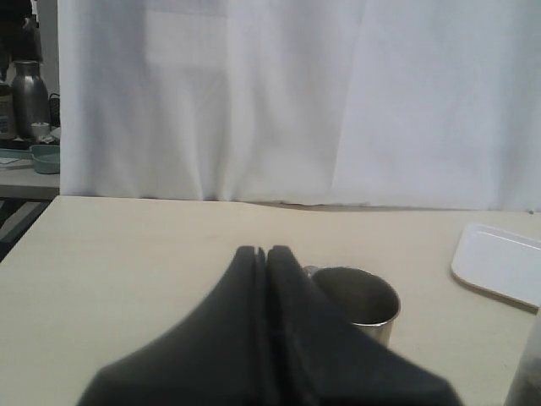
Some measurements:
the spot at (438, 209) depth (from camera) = 74.9 centimetres.
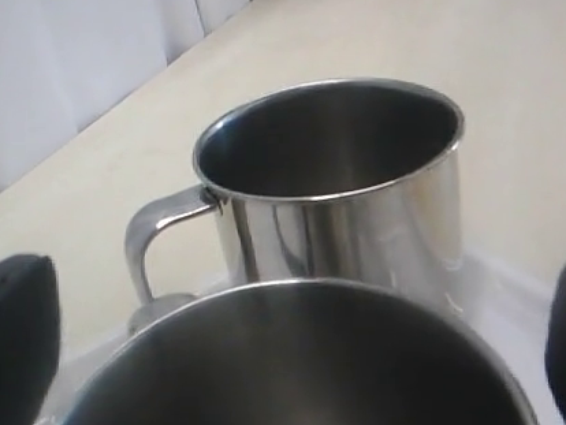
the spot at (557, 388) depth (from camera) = 10.2 centimetres.
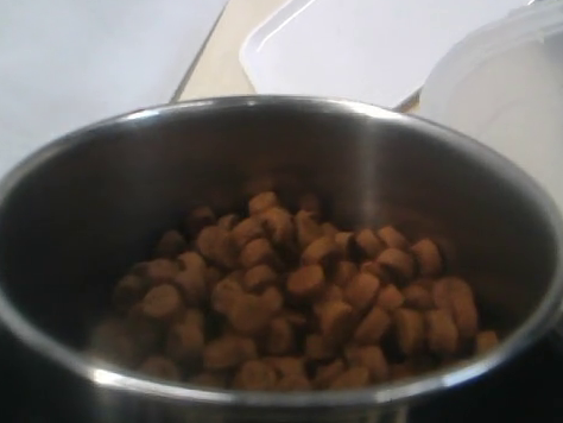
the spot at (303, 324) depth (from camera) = 9.0 centimetres.
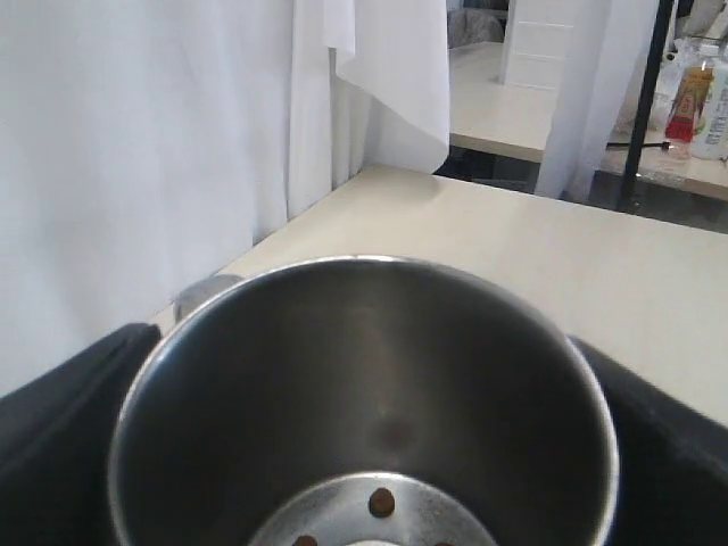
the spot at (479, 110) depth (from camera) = 120.1 centimetres.
